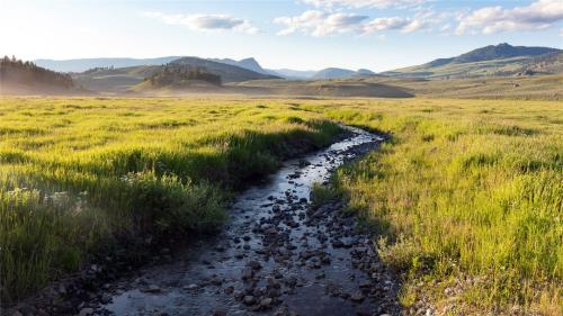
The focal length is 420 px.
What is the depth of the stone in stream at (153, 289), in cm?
826.6
